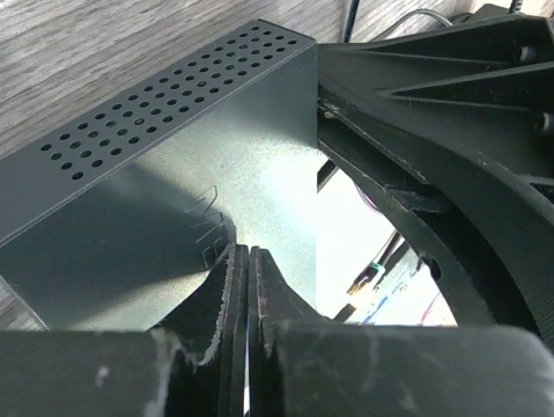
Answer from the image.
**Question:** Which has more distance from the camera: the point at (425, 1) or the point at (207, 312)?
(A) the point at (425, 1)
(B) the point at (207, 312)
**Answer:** (A) the point at (425, 1)

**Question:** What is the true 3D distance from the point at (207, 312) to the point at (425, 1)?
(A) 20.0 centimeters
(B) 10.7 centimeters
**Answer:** (A) 20.0 centimeters

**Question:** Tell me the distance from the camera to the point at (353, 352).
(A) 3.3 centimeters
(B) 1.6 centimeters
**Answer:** (A) 3.3 centimeters

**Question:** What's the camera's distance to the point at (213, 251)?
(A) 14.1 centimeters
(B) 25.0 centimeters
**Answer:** (A) 14.1 centimeters

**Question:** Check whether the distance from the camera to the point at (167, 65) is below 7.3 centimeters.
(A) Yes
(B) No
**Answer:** (B) No

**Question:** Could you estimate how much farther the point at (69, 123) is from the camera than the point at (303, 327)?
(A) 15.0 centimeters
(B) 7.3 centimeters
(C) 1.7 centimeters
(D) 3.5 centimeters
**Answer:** (B) 7.3 centimeters

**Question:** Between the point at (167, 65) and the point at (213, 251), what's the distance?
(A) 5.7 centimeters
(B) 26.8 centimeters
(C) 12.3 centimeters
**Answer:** (A) 5.7 centimeters

